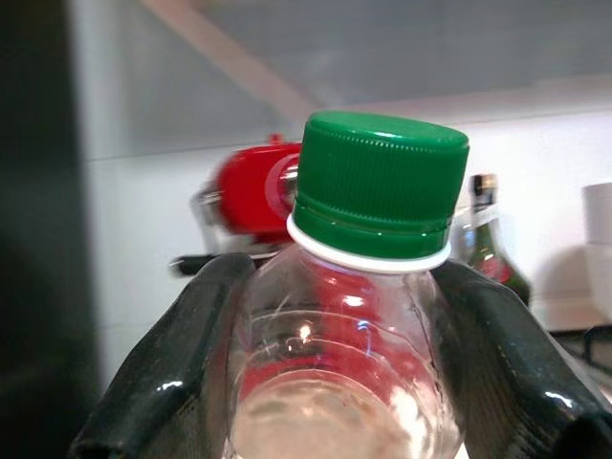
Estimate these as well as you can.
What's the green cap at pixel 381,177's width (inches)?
1.1 in
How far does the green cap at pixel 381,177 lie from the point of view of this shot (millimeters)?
61 mm
